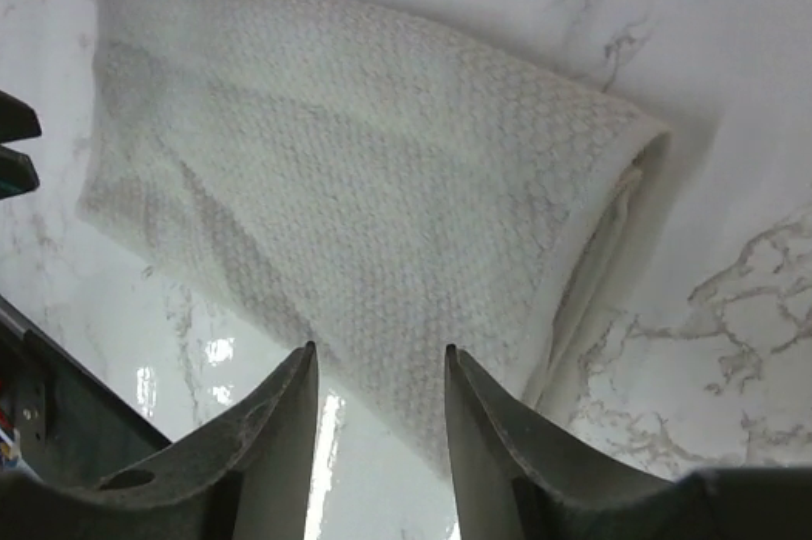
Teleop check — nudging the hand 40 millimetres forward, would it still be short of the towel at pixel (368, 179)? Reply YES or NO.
YES

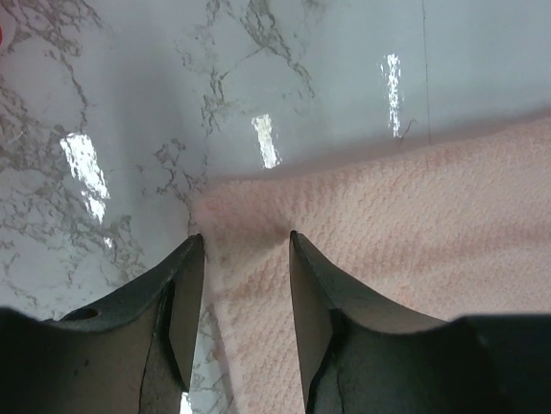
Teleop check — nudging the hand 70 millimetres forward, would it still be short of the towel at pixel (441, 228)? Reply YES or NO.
NO

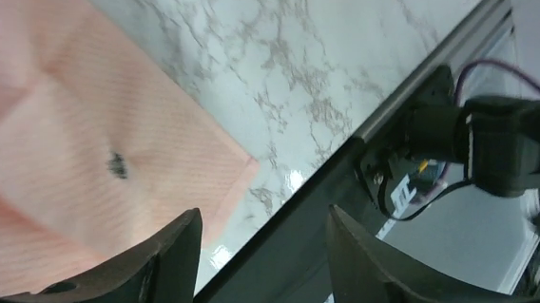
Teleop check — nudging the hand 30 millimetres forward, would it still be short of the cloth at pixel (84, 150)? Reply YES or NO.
YES

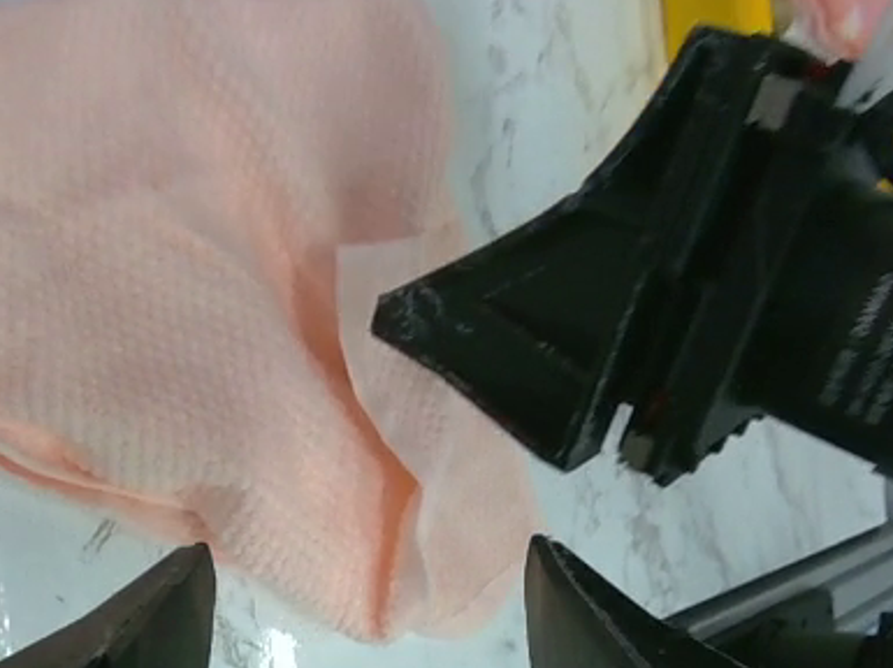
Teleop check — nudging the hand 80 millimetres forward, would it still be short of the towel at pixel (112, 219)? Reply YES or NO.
YES

